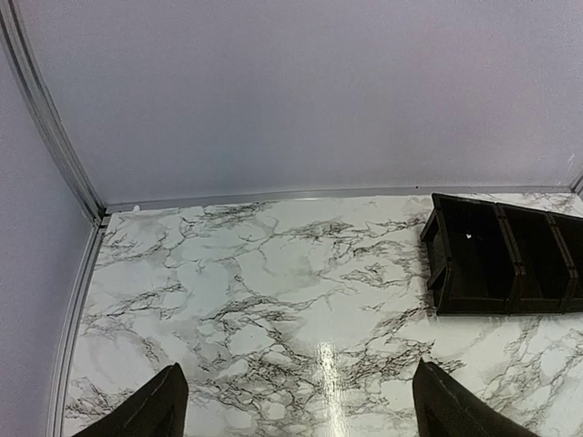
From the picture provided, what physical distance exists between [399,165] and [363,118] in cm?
12.8

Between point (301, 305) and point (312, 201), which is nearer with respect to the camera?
point (301, 305)

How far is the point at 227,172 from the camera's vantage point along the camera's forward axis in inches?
20.40

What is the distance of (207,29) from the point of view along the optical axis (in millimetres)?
332

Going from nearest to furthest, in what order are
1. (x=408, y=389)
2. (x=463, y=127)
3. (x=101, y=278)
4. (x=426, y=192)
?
(x=408, y=389) → (x=101, y=278) → (x=463, y=127) → (x=426, y=192)

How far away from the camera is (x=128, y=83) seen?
0.369 metres

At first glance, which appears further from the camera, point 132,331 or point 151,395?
point 132,331

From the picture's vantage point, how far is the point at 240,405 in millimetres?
318

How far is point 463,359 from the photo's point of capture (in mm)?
350

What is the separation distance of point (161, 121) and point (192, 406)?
1.326 ft

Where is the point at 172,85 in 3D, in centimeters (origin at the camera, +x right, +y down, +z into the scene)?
(-17.8, -19.9, 38.5)

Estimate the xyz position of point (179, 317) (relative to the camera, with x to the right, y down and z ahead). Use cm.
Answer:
(-16.2, 12.8, 39.0)

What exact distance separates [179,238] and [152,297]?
0.112 metres

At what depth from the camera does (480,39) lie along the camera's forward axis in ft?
1.158

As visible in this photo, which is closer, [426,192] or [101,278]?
[101,278]

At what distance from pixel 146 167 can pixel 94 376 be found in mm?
349

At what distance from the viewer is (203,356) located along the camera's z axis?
0.356m

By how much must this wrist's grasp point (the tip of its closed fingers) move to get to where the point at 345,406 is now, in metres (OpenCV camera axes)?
(0.056, 0.163, 0.226)

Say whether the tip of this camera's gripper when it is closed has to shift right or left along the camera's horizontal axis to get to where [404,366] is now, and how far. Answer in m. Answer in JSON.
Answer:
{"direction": "right", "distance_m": 0.137}

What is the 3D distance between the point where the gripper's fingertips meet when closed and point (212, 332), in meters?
0.319

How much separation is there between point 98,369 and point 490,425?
44.7cm

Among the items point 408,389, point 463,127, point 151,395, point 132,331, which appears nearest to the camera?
point 151,395

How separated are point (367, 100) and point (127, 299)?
0.469m

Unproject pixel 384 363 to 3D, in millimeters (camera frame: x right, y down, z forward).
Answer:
(111, 177, 354)

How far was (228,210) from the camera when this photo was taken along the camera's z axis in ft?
1.695

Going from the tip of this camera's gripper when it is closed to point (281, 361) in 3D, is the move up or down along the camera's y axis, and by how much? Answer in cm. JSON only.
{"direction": "down", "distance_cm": 11.7}

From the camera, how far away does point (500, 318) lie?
1.265 feet
